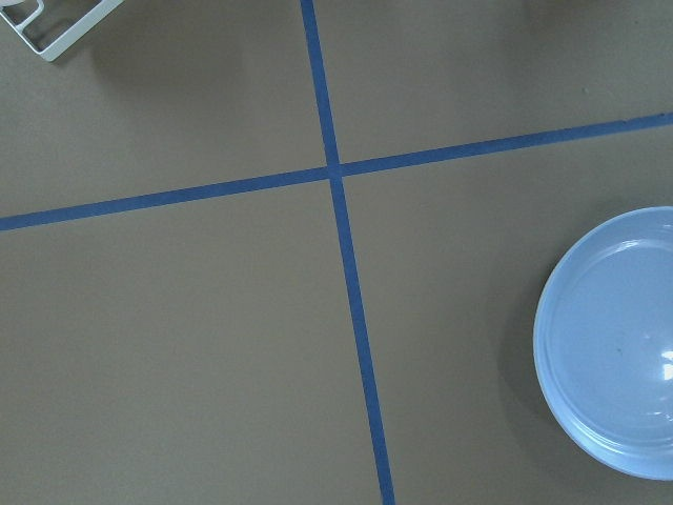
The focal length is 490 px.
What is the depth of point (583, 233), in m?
0.385
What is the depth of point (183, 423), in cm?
37.0
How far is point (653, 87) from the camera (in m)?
0.386
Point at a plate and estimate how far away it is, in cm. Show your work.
Pixel: (604, 318)
Opposite edges: (603, 224), (603, 462)
Size in pixels = 462 − 224 = 238 px
Physical size ≈ 17.2 cm
Distance = focal length × physical size / size in pixels = 490 × 17.2 / 238 = 35.4 cm
